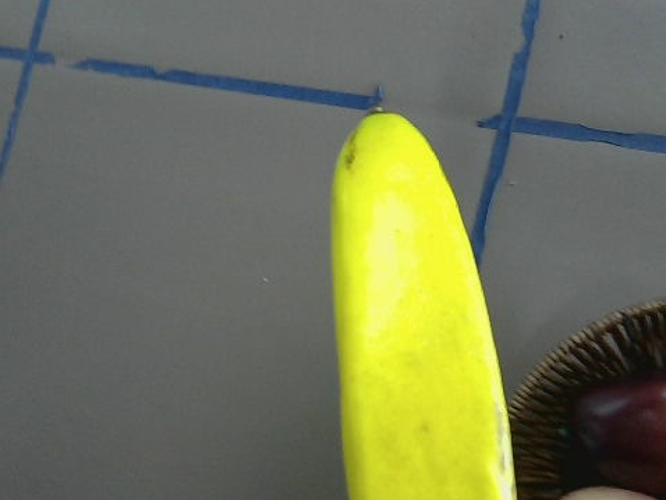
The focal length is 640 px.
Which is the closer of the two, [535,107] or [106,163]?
[535,107]

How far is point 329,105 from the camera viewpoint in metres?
0.449

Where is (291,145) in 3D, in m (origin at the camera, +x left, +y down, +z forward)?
(0.028, -0.073, 0.455)

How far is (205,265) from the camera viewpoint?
46.8cm

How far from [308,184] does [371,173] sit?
0.944 ft

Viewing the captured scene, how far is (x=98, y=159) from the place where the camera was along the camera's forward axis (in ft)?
1.694

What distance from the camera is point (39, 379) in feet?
1.673

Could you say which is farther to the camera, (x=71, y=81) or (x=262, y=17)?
(x=71, y=81)

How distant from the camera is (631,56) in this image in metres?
0.378

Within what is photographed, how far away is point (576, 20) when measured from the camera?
1.290 feet

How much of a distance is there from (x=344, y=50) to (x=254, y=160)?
0.099 meters

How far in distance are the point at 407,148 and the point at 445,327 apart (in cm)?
5.0

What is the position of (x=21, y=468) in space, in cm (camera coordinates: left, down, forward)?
(23.8, 16.8, 50.6)

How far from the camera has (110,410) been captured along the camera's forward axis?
1.582 feet

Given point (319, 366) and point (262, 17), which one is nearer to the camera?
point (319, 366)

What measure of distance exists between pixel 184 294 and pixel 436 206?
0.345m

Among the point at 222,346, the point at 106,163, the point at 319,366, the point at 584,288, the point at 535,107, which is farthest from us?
the point at 106,163

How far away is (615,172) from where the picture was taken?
37.2 cm

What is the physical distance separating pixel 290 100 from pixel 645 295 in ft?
0.876

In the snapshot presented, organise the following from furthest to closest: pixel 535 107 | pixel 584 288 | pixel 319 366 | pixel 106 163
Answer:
1. pixel 106 163
2. pixel 319 366
3. pixel 535 107
4. pixel 584 288

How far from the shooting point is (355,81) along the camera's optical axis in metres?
0.443

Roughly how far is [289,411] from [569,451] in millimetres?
182

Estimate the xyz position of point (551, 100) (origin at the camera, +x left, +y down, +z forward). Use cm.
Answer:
(-13.4, -9.2, 39.2)
